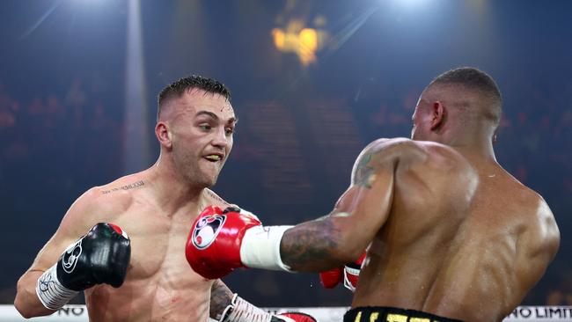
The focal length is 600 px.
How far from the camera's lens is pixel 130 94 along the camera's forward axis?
5062 mm

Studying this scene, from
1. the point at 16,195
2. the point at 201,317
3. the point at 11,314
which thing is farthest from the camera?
the point at 16,195

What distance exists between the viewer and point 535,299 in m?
4.77

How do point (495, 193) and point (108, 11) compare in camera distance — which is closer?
point (495, 193)

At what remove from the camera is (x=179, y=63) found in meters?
5.19

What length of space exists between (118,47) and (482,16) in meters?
3.23

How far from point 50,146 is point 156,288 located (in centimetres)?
321

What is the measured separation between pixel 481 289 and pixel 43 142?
14.1ft

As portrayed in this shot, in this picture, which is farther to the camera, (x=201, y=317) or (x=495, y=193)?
(x=201, y=317)

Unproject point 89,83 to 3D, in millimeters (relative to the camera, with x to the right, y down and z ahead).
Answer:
(-1651, -654, 5039)

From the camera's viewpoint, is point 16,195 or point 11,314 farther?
point 16,195

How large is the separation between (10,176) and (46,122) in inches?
20.3

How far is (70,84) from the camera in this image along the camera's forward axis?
5020 millimetres

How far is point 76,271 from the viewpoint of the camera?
69.7 inches

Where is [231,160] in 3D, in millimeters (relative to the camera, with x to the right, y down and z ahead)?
(-453, -4, 5027)

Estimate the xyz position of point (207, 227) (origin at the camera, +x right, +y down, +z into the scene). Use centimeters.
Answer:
(-20, 17, 153)

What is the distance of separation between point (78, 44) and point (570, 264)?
14.6 feet

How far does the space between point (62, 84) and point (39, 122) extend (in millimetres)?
377

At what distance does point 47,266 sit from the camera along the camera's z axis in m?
2.02

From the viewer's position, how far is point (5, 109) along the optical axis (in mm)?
4906

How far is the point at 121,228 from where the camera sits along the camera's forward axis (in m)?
2.11

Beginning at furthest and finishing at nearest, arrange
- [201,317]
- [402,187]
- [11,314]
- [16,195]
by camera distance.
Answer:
[16,195]
[11,314]
[201,317]
[402,187]

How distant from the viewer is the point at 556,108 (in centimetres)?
520
